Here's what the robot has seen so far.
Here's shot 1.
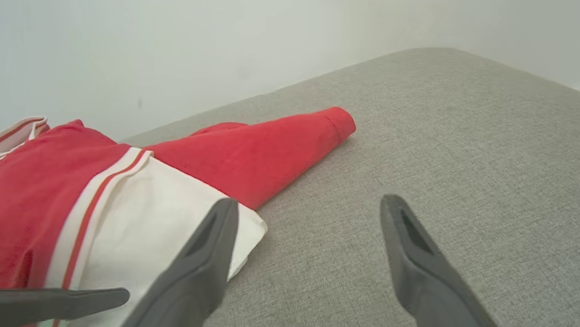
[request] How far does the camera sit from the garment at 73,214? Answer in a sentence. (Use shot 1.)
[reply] As far as I can tell, the garment at 73,214 is 8.5 in from the camera.
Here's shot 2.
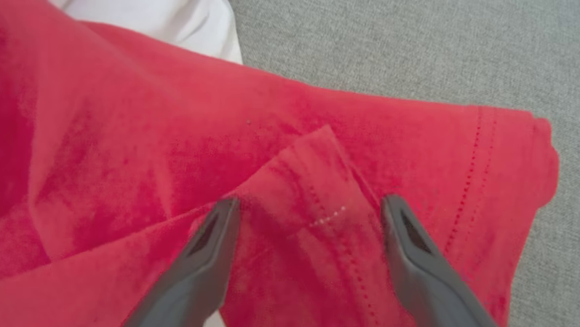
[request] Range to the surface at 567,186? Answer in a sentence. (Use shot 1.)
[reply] The distance between the camera and the surface at 567,186 comes out to 8.5 in.
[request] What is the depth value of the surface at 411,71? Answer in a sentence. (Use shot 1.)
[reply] The depth of the surface at 411,71 is 17.1 in.
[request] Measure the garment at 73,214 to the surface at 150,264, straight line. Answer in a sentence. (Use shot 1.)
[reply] The 3D distance between the garment at 73,214 and the surface at 150,264 comes to 2.0 in.
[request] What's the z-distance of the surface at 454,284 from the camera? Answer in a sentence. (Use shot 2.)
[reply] Measured from the camera, the surface at 454,284 is 2.8 in away.
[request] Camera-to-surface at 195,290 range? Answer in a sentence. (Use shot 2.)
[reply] Seen from the camera, the surface at 195,290 lies at a depth of 3.0 in.
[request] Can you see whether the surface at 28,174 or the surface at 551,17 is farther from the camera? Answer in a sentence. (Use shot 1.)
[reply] Of the surface at 28,174 and the surface at 551,17, the one sitting further away is the surface at 551,17.
